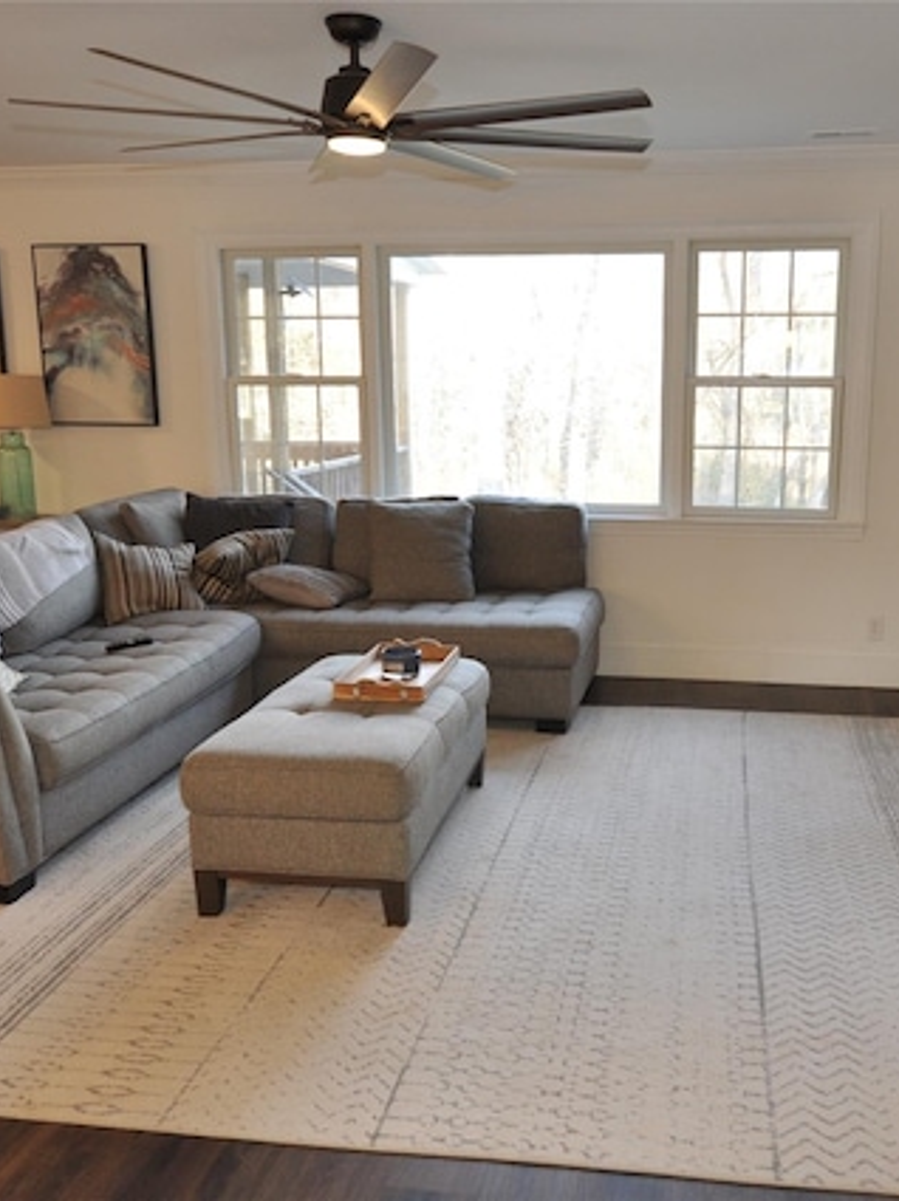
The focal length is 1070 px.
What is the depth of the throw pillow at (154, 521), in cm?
487.9
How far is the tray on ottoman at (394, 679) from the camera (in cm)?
328.1
